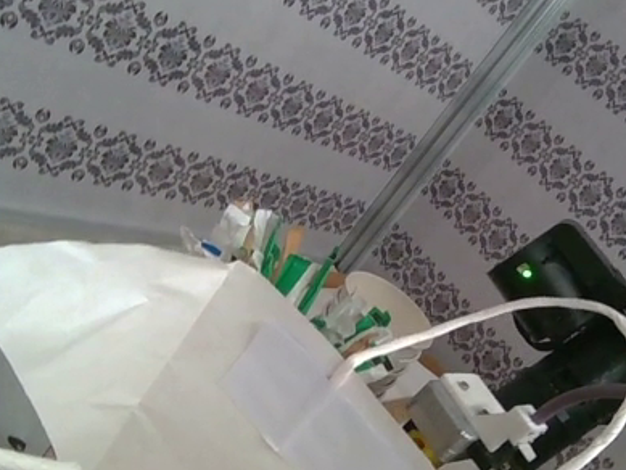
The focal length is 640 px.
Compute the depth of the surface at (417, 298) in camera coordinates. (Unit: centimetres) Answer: About 98.7 cm from the camera.
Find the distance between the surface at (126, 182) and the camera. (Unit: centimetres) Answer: Its depth is about 74.6 cm.
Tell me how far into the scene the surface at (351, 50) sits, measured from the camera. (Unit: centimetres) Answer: That's 79.2 cm.
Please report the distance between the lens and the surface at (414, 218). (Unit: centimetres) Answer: Maybe 101.3 cm.
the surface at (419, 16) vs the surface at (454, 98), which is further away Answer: Looks like the surface at (454, 98).
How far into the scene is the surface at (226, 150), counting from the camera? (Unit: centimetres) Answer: It's about 79.4 cm away.
